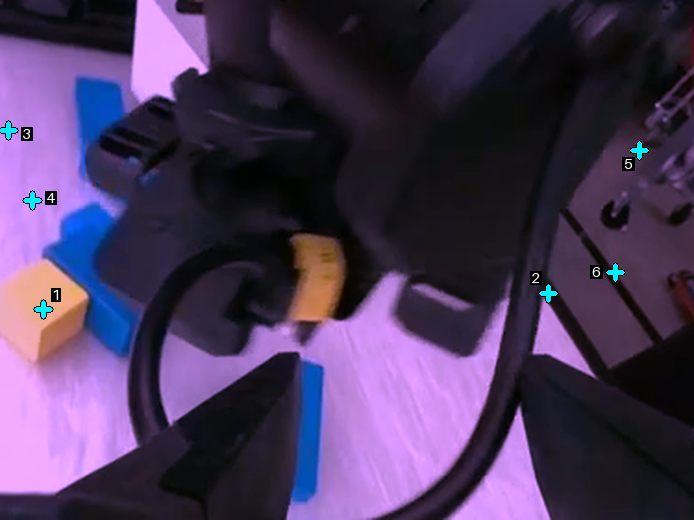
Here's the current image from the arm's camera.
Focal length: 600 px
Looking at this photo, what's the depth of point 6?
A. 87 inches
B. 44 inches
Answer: A
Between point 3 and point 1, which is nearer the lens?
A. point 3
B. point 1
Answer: B
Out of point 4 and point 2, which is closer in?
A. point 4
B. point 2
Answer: A
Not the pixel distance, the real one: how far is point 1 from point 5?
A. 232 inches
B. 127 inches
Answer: B
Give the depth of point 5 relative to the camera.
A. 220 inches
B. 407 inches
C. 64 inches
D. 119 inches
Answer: D
